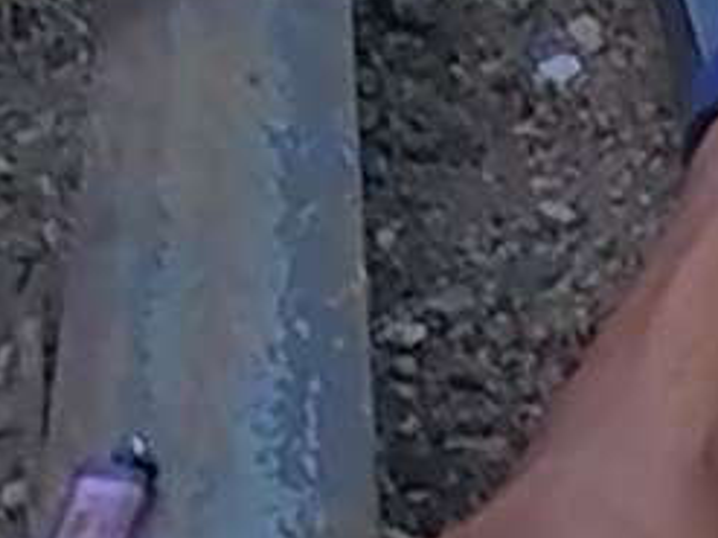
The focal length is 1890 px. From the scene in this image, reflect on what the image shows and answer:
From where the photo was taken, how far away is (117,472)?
1.835ft

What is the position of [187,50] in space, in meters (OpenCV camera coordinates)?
(-0.065, -0.084, 0.732)

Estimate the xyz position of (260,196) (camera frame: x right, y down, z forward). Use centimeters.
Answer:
(-3.4, -2.5, 66.0)

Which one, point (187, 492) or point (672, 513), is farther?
point (187, 492)

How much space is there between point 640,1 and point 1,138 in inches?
11.95

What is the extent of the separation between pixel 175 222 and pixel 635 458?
393 mm

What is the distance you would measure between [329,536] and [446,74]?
35.4cm

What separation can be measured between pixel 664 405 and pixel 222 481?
0.983ft

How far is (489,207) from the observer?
78.7 centimetres

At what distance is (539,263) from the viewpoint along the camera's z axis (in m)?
0.76

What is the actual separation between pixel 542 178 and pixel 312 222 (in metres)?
0.18

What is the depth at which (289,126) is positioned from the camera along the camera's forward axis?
687 millimetres

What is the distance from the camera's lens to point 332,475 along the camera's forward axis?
0.57m

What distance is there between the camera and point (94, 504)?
55.1 centimetres

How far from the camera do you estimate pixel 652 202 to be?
79.0 cm

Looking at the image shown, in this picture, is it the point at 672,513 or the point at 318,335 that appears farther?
the point at 318,335

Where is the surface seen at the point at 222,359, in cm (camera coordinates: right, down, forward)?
(-4.2, 2.8, 60.5)

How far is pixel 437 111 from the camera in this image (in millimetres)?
838

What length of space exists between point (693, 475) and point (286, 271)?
0.37 metres

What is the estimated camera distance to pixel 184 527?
555 mm
